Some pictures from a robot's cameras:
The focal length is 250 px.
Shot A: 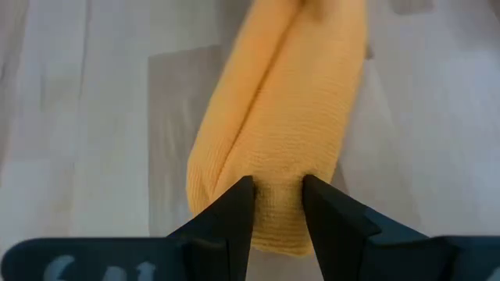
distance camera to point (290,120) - 11.5 cm
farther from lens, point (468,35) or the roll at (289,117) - Point (468,35)
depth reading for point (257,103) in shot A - 12.3 cm
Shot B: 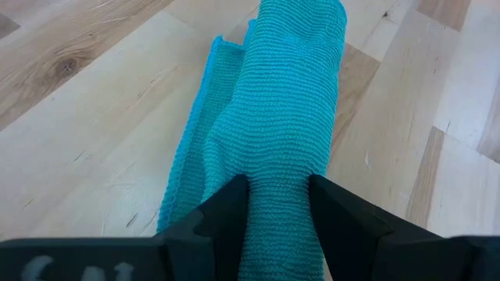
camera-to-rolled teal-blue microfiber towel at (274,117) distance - 11.6 cm
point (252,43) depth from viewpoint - 13.2 cm
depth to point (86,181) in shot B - 10.2 cm
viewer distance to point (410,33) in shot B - 16.1 cm
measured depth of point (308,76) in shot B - 12.3 cm
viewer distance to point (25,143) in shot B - 10.4 cm
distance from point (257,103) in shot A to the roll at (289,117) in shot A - 1.8 cm
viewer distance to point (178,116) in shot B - 12.0 cm
